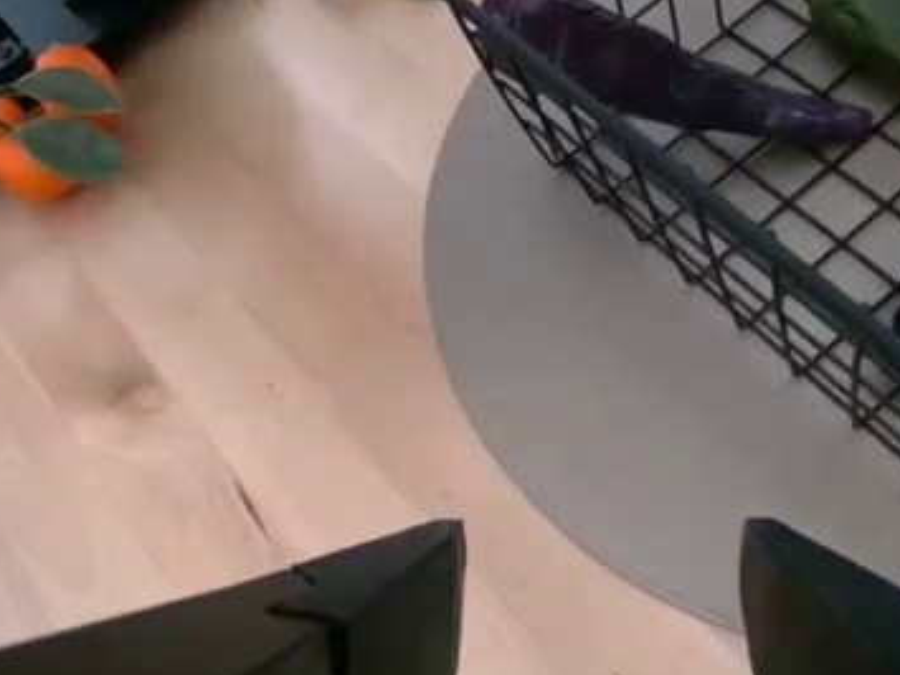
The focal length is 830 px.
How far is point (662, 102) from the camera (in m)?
0.309
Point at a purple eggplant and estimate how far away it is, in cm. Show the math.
Pixel: (624, 62)
Edge pixels: (654, 119), (683, 49)
Size in the image = √((683 - 654)² + (119 - 49)²) = 76 px
Actual size ≈ 2.7 cm
Depth = focal length · actual size / size in the image = 830 · 2.7 / 76 = 29.5 cm
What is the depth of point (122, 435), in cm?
36.0
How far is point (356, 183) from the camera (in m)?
0.389
